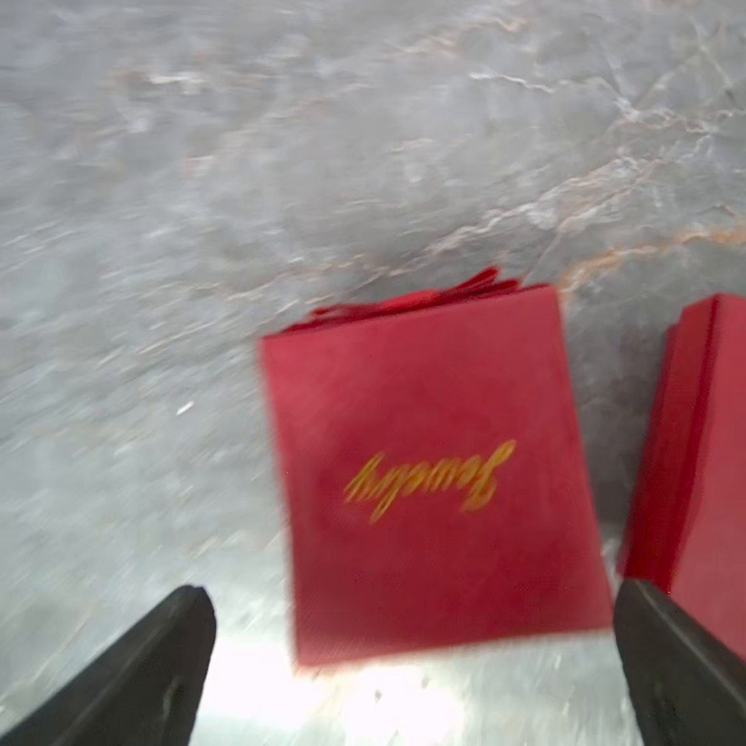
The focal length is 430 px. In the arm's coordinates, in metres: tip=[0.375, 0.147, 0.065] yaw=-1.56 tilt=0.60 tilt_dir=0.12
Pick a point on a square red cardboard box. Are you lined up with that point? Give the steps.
Square red cardboard box: pixel (445, 524)
Where the gripper would land if lowered vertically: (421, 577)
Gap right in the image ≈ 0.006 m
Gap up in the image ≈ 0.013 m
Image right, in the arm's axes = (cos(yaw), sin(yaw)) = (cos(-1.56), sin(-1.56)) = (0.011, -1.000)
Image up, in the arm's axes = (-sin(yaw), cos(yaw)) = (1.000, 0.011)
Move = gap right × image right + gap up × image up = 0.006 × (0.011, -1.000) + 0.013 × (1.000, 0.011) = (0.013, -0.006) m
Target = tip + move = (0.375, 0.147) + (0.013, -0.006) = (0.388, 0.141) m
Length of the move = √(0.013² + (-0.006)²) = 0.014 m
Lined up (within 0.02 m)? 0.014 < 0.02, so yes
